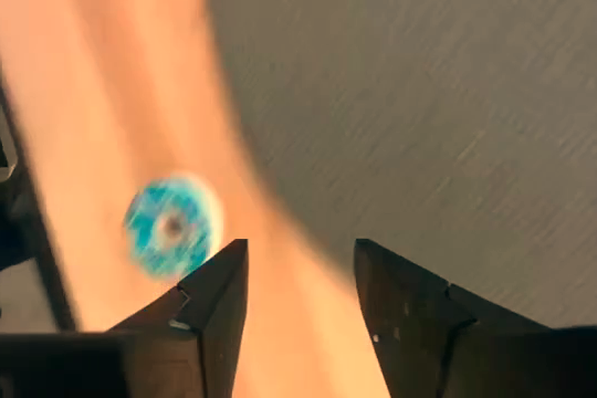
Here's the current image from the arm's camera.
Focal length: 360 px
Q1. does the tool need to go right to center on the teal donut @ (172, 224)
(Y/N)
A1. N

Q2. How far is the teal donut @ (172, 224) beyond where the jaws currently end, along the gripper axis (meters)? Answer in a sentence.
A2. Ignoring sideways offset, the teal donut @ (172, 224) is ahead of the fingertips along the tool axis by 0.070 m.

